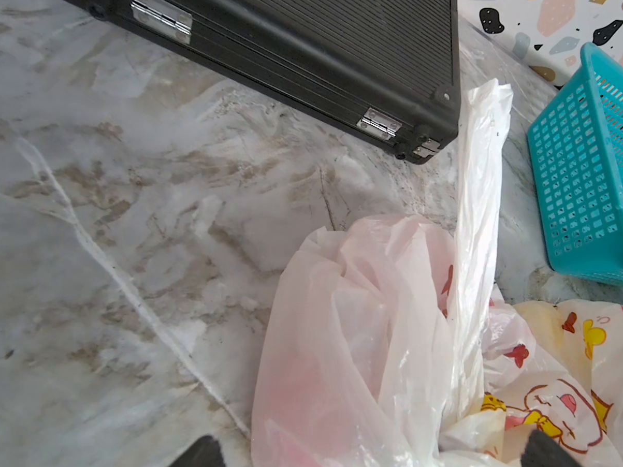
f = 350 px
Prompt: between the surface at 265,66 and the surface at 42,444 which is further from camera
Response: The surface at 265,66.

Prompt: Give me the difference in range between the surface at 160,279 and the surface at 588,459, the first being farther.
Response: 7.6 cm.

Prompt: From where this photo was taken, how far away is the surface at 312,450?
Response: 13.6 cm.

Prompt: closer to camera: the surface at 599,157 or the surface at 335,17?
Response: The surface at 335,17.

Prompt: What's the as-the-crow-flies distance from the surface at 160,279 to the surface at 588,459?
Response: 24.8 cm.

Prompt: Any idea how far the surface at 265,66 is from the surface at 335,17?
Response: 6.0 cm.

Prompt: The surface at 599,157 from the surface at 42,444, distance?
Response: 46.3 cm.

